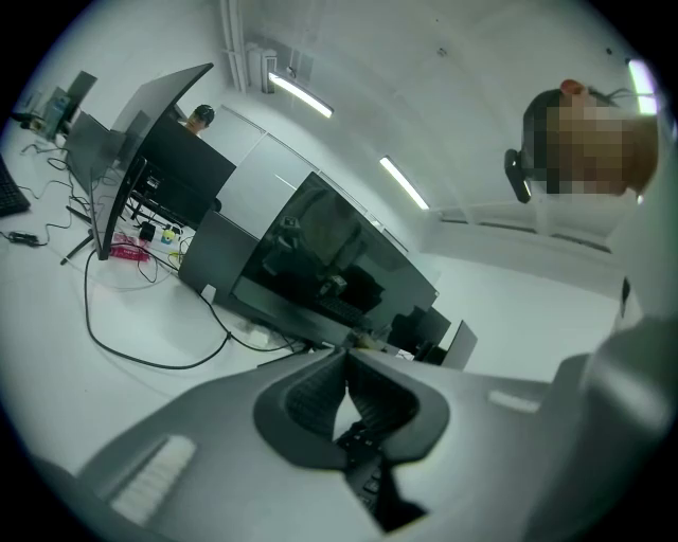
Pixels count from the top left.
Prompt: Which object has the greater depth, the surface at x=396, y=147 or the surface at x=406, y=213?
Response: Probably the surface at x=406, y=213.

Prompt: Is the surface at x=250, y=173 in excess of 4.5 m from the lens?
Response: no

Prompt: If I'm looking through this camera, how far away is the surface at x=387, y=231? Roughly is fine.
Response: About 3.5 m from the camera.

Prompt: In this picture, how far from the camera is the surface at x=337, y=162? Roughly is fine.
Response: I'd say 2.8 m.

Prompt: What is the distance between the camera and the surface at x=430, y=329? Roughly is fine.
Response: Approximately 1.1 m.

Prompt: Tell me how far into the scene the surface at x=427, y=145 sits, measured from the camera. Roughly is fine.
Response: Roughly 2.1 m from the viewpoint.

